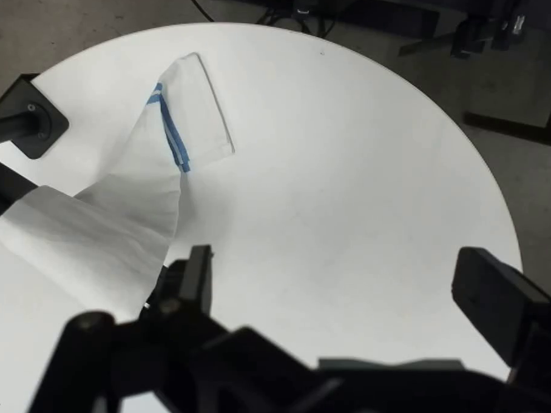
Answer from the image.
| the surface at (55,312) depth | 26.1 inches. |
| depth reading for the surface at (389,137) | 23.4 inches. |
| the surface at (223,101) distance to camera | 22.9 inches. |
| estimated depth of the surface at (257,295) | 25.6 inches. |
